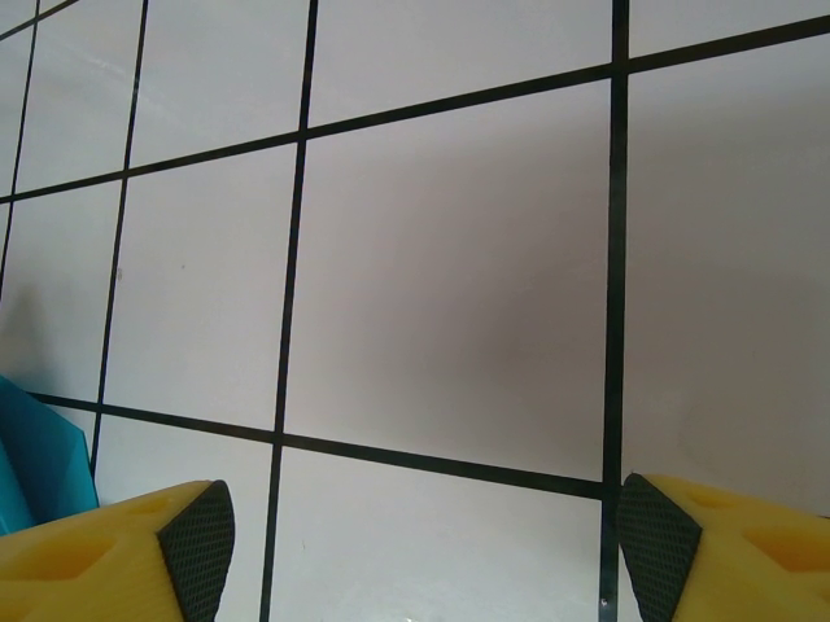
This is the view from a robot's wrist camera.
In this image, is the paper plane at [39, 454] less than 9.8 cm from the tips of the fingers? no
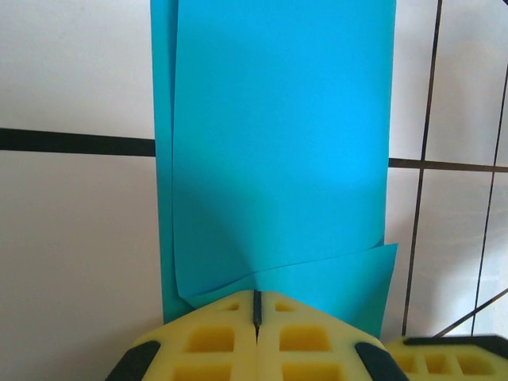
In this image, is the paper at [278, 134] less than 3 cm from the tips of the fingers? no
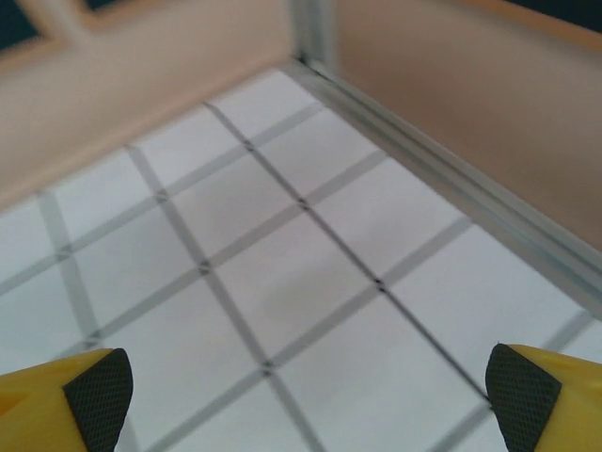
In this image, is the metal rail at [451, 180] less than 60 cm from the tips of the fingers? yes
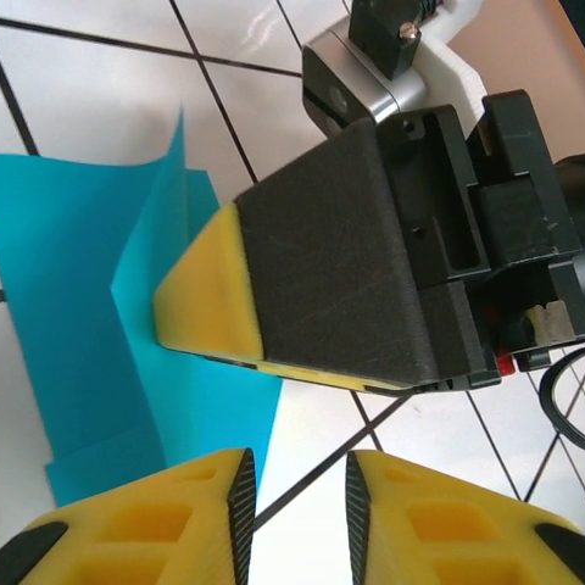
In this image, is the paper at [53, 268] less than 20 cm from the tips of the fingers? yes
